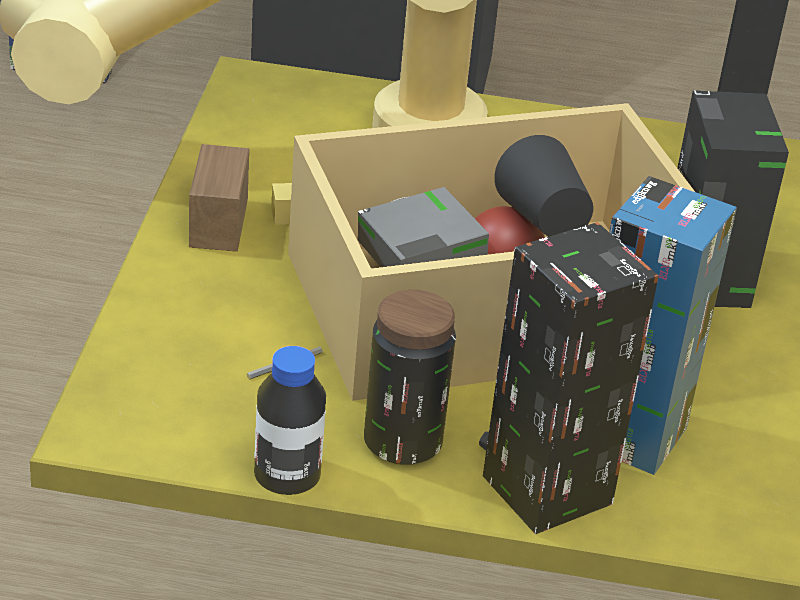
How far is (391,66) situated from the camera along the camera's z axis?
321.3 centimetres

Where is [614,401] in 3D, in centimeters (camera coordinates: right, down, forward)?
(15.1, 7.1, 130.1)

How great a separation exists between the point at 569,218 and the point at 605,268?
24.6cm

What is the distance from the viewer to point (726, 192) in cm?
151.1

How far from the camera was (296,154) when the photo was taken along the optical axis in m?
1.52

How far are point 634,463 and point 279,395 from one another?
0.29 metres

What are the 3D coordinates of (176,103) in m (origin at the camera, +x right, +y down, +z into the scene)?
(-0.418, -0.368, 3.460)

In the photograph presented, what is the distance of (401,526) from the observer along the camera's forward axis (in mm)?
1349

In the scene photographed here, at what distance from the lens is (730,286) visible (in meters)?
1.57

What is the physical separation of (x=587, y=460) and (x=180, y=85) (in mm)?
2317

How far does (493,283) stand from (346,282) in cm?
11.3

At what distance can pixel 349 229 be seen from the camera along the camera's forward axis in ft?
4.67

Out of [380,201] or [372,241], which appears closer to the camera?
[372,241]

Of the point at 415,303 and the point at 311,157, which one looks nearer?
the point at 415,303

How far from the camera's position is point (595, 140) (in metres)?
1.61

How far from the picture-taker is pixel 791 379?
1.51 m

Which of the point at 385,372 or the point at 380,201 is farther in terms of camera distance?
the point at 380,201
